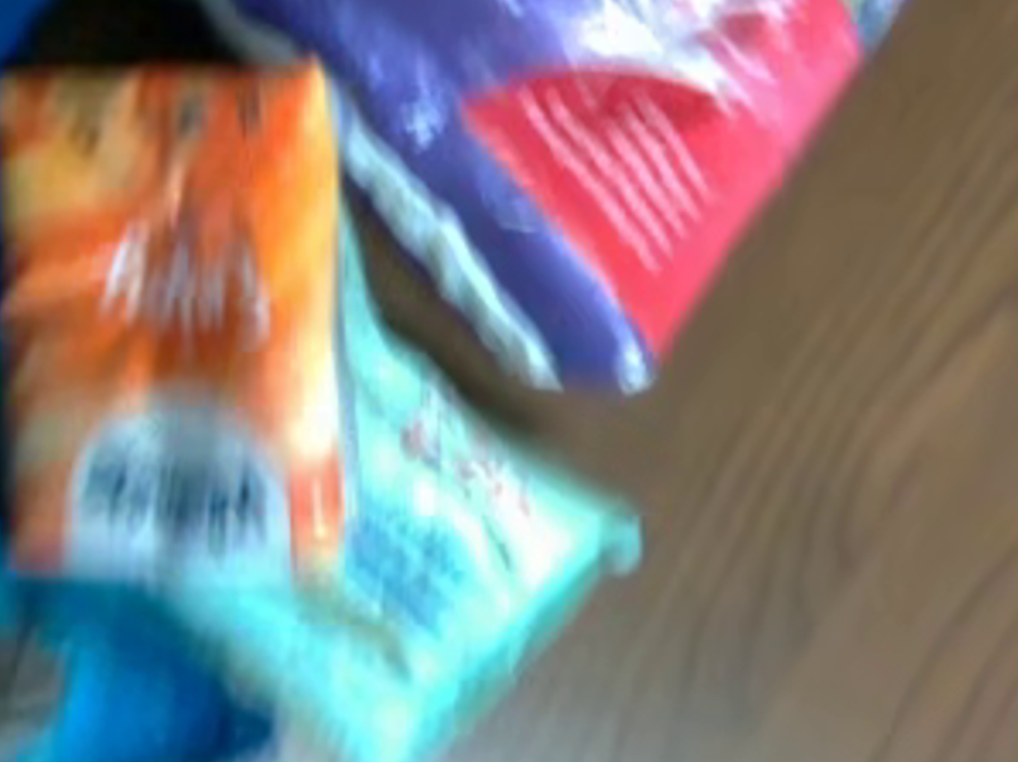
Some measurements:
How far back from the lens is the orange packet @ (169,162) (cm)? About 16.3 cm
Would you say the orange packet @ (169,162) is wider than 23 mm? Yes
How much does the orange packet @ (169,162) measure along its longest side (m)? About 0.077 m
